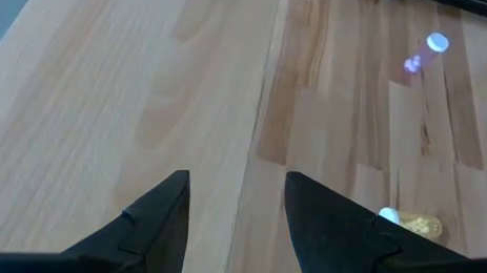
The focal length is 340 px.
approach-axis distance from the gripper tips to the bottle located at (x=424, y=225): 236 mm
lateral gap from the gripper to the bottle located at (x=424, y=225): 236 mm right
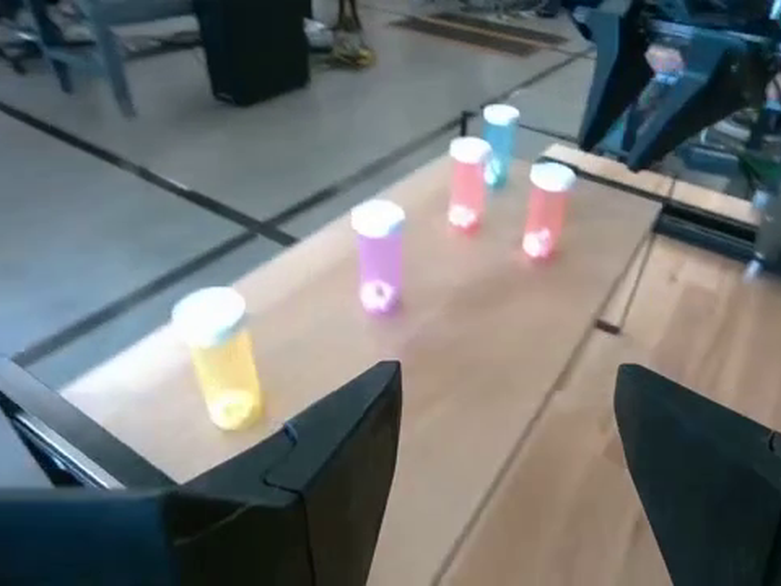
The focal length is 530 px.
approach-axis distance from the gripper tips to the white cap located at (x=209, y=316): 95 mm
lateral gap from the gripper to the white cap located at (x=209, y=316): 113 mm left
